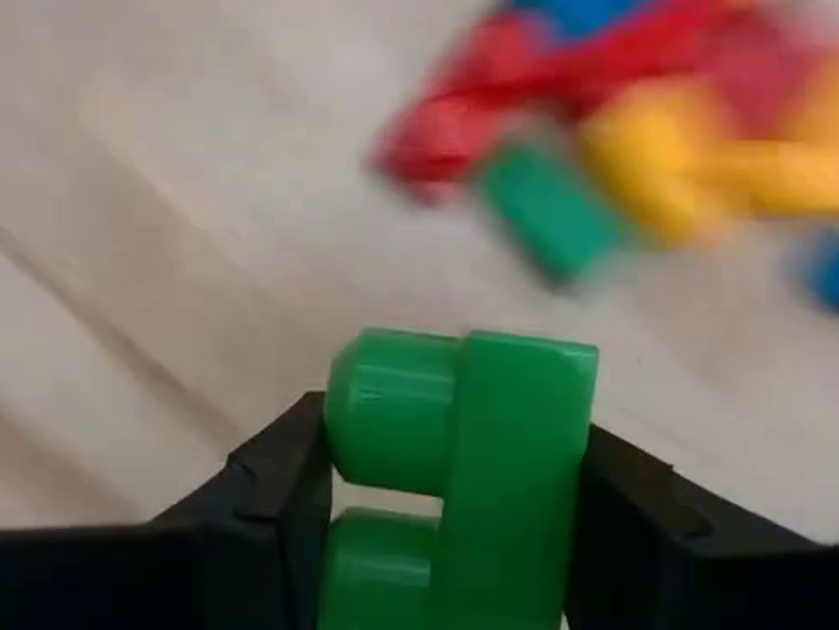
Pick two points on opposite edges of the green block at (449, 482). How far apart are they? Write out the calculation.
Actual size ≈ 3.4 cm
Opposite edges: (345, 478), (577, 488)
Size in pixels = √((577 - 345)² + (488 - 478)²) = 232 px
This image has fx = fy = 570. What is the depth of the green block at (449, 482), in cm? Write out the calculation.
Distance = focal length · actual size / size in pixels = 570 · 3.4 / 232 = 8.4 cm
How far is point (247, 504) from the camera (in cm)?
6.4
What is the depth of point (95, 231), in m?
0.194
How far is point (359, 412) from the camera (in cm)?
8.2
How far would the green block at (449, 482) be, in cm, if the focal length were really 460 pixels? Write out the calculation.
Distance = focal length · actual size / size in pixels = 460 · 3.4 / 232 = 6.7 cm
